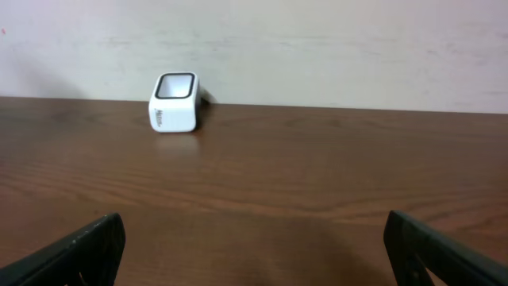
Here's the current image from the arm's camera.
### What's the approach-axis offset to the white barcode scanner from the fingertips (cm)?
39 centimetres.

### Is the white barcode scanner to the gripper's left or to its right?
Left.

